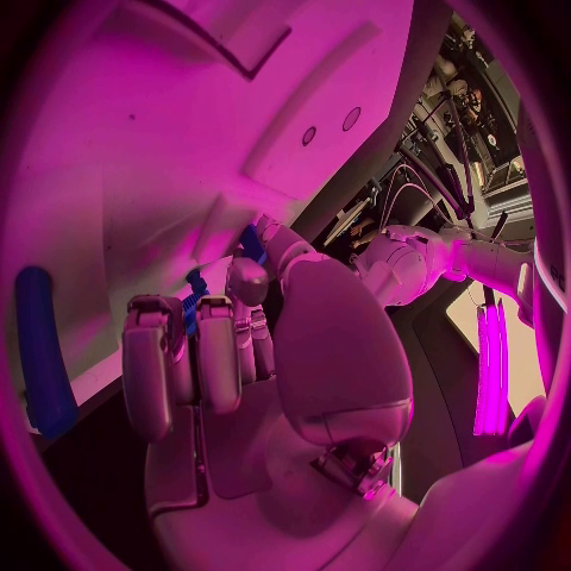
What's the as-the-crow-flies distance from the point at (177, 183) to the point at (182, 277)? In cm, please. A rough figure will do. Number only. 8
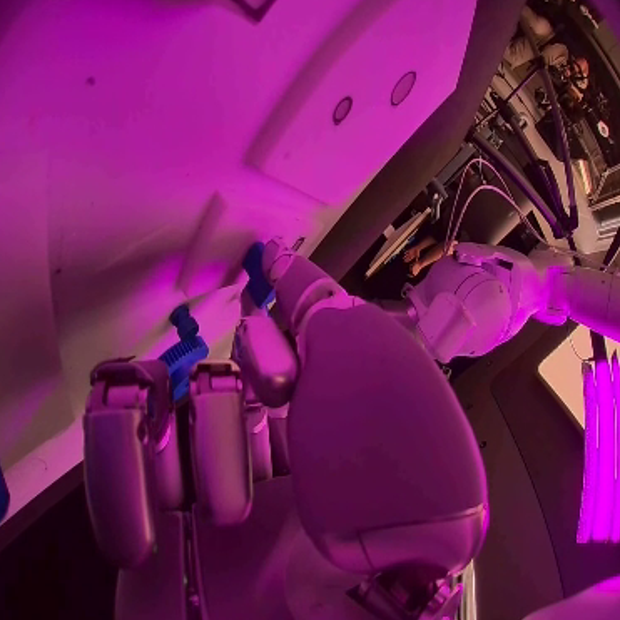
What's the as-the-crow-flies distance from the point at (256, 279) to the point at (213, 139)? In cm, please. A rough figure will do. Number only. 7
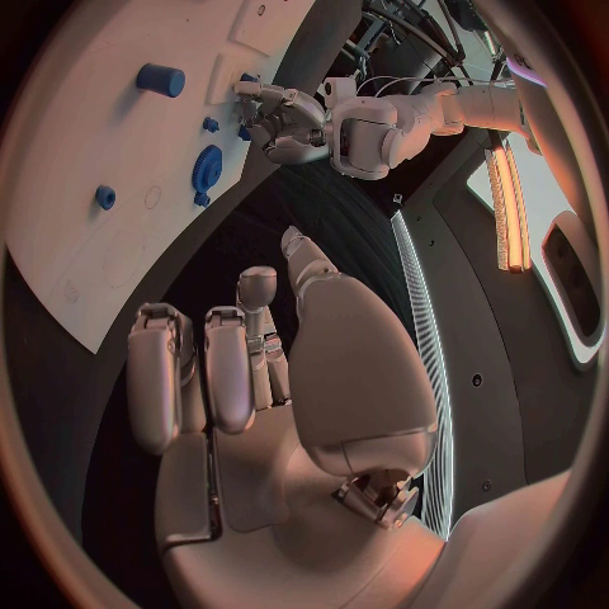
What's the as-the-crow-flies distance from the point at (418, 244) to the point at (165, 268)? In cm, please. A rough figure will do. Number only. 272
